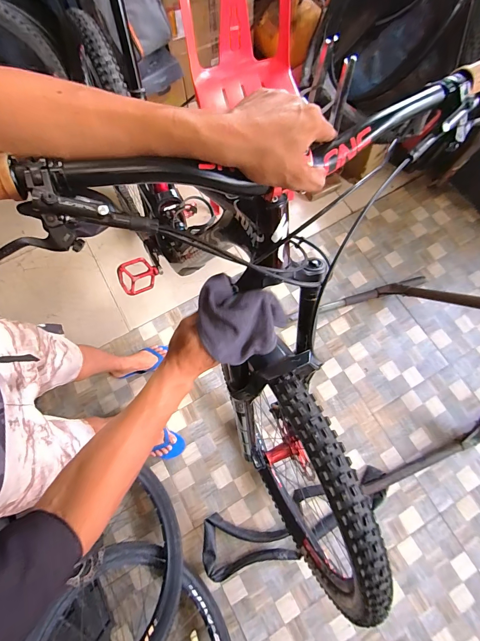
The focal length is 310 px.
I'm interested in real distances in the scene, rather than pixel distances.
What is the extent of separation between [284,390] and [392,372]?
0.890m

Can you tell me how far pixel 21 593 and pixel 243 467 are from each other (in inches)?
39.07

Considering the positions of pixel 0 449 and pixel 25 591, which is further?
pixel 0 449

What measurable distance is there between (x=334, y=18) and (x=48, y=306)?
1.773 m

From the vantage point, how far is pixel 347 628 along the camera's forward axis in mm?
1013

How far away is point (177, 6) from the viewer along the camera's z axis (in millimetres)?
1292

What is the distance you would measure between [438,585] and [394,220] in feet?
4.770

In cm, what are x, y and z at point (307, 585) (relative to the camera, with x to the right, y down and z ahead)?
(23.3, 91.7, 105.7)

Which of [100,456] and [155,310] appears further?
[155,310]

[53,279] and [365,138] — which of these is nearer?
[365,138]

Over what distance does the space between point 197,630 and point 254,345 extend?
1.098 m

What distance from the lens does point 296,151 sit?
28.9cm

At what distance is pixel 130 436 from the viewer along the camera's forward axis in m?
0.395

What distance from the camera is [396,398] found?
122.7 cm

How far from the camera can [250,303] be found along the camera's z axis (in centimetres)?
42.1

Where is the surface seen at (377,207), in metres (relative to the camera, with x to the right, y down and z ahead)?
(0.669, -0.551, 1.487)

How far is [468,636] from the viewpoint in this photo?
100.1 centimetres

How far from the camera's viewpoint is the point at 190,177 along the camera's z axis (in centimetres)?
29.5

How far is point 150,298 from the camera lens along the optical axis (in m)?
1.421

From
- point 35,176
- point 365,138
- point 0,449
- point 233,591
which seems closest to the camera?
point 35,176

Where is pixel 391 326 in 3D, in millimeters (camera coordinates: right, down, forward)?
(657, 24, 1325)

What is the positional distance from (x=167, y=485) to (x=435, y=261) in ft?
4.931

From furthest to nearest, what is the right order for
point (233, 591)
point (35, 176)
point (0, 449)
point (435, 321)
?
point (435, 321), point (233, 591), point (0, 449), point (35, 176)
